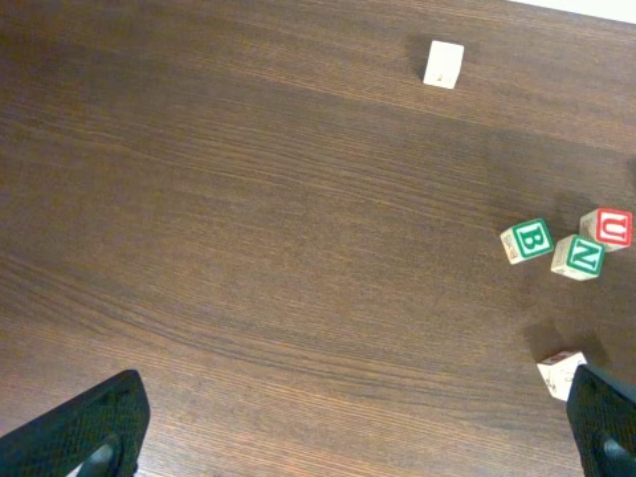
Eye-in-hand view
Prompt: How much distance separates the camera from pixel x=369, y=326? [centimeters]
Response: 38.1cm

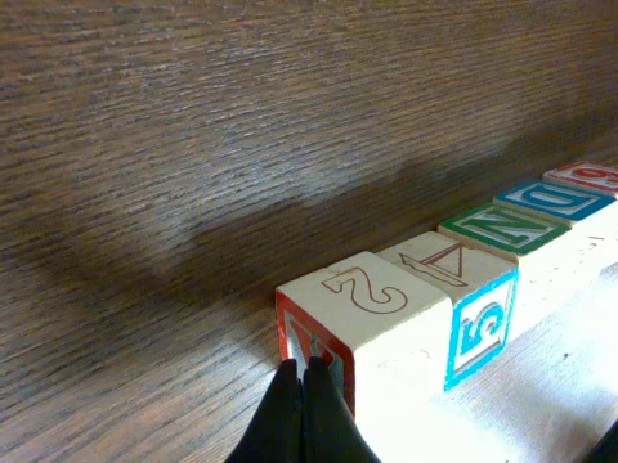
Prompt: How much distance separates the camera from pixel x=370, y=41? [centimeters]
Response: 9.8cm

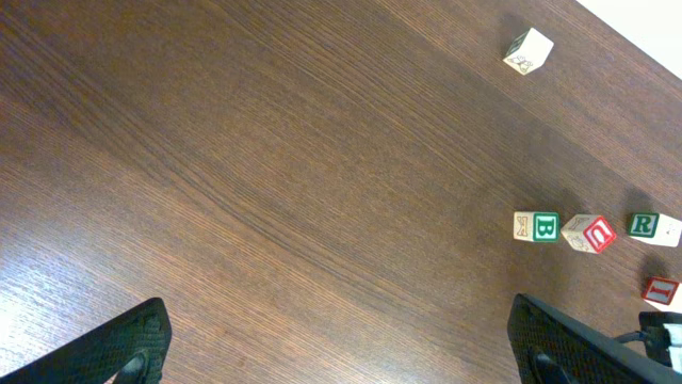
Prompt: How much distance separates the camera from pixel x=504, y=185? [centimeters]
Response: 37.9cm

